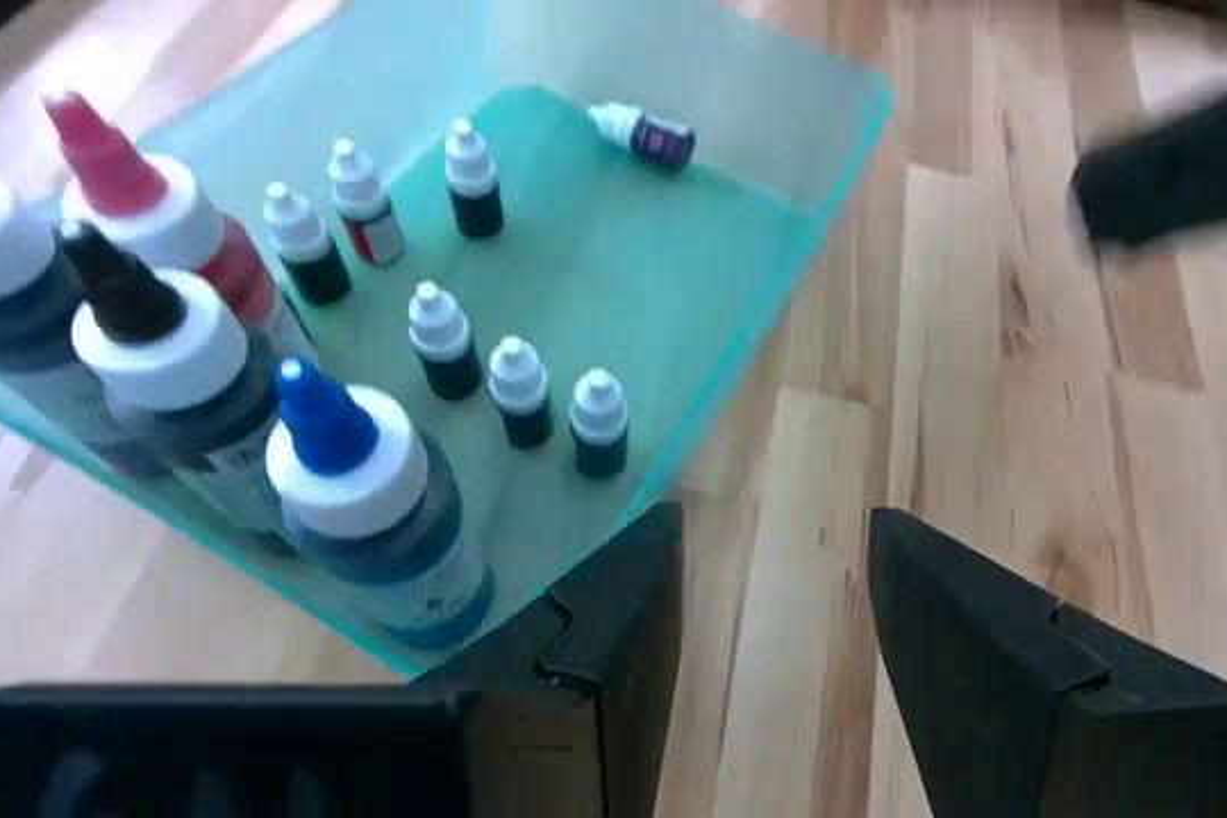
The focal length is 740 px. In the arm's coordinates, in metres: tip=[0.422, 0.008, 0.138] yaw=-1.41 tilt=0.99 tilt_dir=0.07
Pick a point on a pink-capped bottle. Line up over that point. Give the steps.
Pink-capped bottle: pixel (135, 192)
Spot straight below the gripper: (702, 744)
Gap right in the image ~ -0.142 m
Gap up in the image ~ 0.089 m
Image right, in the arm's axes = (cos(yaw), sin(yaw)) = (cos(-1.41), sin(-1.41)) = (0.160, -0.987)
Image up, in the arm's axes = (-sin(yaw), cos(yaw)) = (0.987, 0.160)
Move = gap right * image right + gap up * image up = -0.142 * (0.160, -0.987) + 0.089 * (0.987, 0.160) = (0.065, 0.154) m
Target = tip + move = (0.422, 0.008) + (0.065, 0.154) = (0.487, 0.162) m
Distance to move = sqrt(0.065**2 + 0.154**2) = 0.167 m
Lined up before the move (within 0.02 m)? 0.167 >= 0.02, so no
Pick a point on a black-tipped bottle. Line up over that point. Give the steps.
Black-tipped bottle: pixel (164, 344)
Spot straight below the gripper: (702, 744)
Gap right in the image ~ -0.123 m
Gap up in the image ~ 0.052 m
Image right, in the arm's axes = (cos(yaw), sin(yaw)) = (cos(-1.41), sin(-1.41)) = (0.160, -0.987)
Image up, in the arm's axes = (-sin(yaw), cos(yaw)) = (0.987, 0.160)
Move = gap right * image right + gap up * image up = -0.123 * (0.160, -0.987) + 0.052 * (0.987, 0.160) = (0.032, 0.130) m
Target = tip + move = (0.422, 0.008) + (0.032, 0.130) = (0.454, 0.138) m
Distance to move = sqrt(0.032**2 + 0.130**2) = 0.134 m
Lined up before the move (within 0.02 m)? 0.134 >= 0.02, so no
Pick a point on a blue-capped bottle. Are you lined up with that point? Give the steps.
Blue-capped bottle: pixel (362, 476)
Spot straight below the gripper: (702, 744)
Gap right in the image ~ -0.077 m
Gap up in the image ~ 0.026 m
Image right, in the arm's axes = (cos(yaw), sin(yaw)) = (cos(-1.41), sin(-1.41)) = (0.160, -0.987)
Image up, in the arm's axes = (-sin(yaw), cos(yaw)) = (0.987, 0.160)
Move = gap right * image right + gap up * image up = -0.077 * (0.160, -0.987) + 0.026 * (0.987, 0.160) = (0.013, 0.080) m
Target = tip + move = (0.422, 0.008) + (0.013, 0.080) = (0.435, 0.088) m
Distance to move = sqrt(0.013**2 + 0.080**2) = 0.081 m
Lined up (within 0.02 m)? 0.081 >= 0.02, so no
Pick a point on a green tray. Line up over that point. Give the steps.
Green tray: pixel (639, 271)
Spot straight below the gripper: (702, 744)
Gap right in the image ~ -0.030 m
Gap up in the image ~ 0.177 m
Image right, in the arm's axes = (cos(yaw), sin(yaw)) = (cos(-1.41), sin(-1.41)) = (0.160, -0.987)
Image up, in the arm's axes = (-sin(yaw), cos(yaw)) = (0.987, 0.160)
Move = gap right * image right + gap up * image up = -0.030 * (0.160, -0.987) + 0.177 * (0.987, 0.160) = (0.170, 0.058) m
Target = tip + move = (0.422, 0.008) + (0.170, 0.058) = (0.592, 0.066) m
Distance to move = sqrt(0.170**2 + 0.058**2) = 0.180 m
Lined up before the move (within 0.02 m)? 0.180 >= 0.02, so no
